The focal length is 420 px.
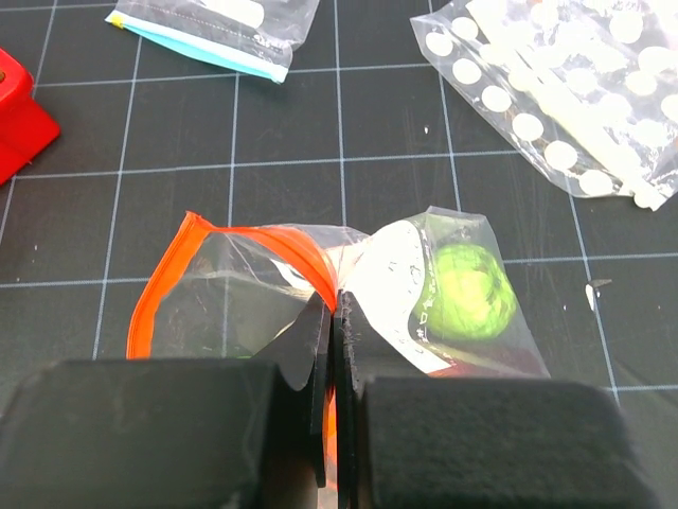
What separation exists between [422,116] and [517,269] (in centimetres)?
17.3

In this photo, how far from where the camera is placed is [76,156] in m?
0.402

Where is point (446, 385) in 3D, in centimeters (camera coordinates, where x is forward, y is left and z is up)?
(3.4, -0.9, -1.1)

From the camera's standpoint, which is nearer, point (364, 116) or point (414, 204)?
point (414, 204)

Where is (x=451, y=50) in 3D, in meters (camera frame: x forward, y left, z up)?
(0.416, -0.112, 0.205)

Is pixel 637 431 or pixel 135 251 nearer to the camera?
pixel 637 431

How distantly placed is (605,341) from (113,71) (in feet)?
1.757

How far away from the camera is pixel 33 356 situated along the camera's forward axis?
34.2 cm

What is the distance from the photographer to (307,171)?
0.391 m

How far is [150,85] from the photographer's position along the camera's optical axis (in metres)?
0.426

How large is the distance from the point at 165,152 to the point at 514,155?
1.098 feet

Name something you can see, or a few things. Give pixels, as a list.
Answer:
- crinkly clear zip-top bag [221, 303]

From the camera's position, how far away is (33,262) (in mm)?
369

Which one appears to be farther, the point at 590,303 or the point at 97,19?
the point at 97,19

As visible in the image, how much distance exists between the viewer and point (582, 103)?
389mm

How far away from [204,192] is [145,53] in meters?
0.185

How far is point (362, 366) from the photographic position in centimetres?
8.1

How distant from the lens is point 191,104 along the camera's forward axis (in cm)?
41.8
